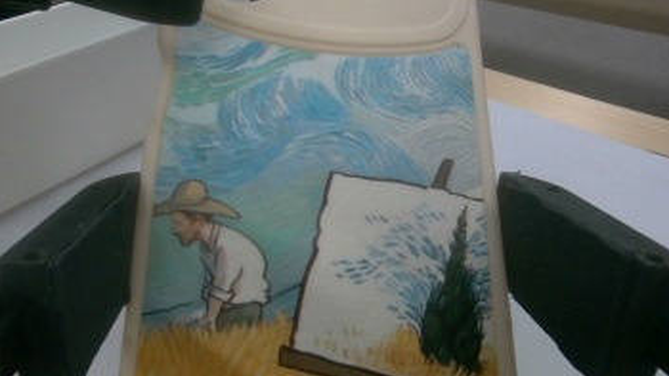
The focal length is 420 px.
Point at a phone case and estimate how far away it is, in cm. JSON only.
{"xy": [318, 279], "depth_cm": 7.2}
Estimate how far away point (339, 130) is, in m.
0.078
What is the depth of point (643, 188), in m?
0.275
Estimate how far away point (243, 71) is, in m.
0.081
